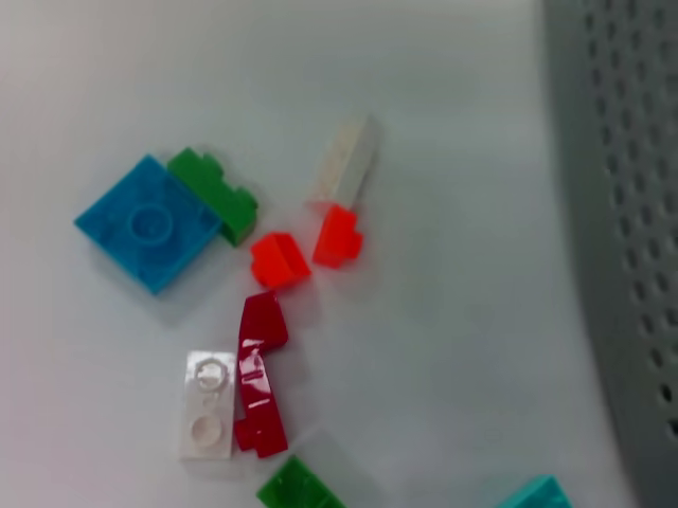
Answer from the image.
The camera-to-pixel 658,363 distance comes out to 19.0 cm.
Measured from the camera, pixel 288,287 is 21.6 cm away.
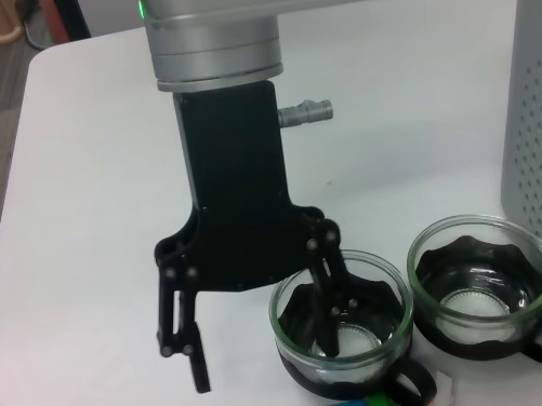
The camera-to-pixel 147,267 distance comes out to 45.1 cm.
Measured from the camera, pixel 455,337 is 34.1 cm away.
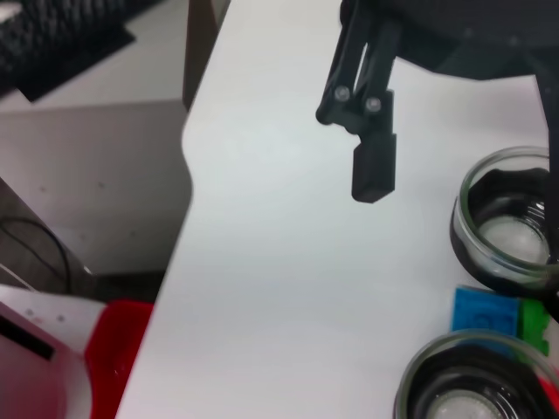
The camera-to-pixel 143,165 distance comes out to 75.5 cm.
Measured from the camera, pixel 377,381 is 28.4 cm away.
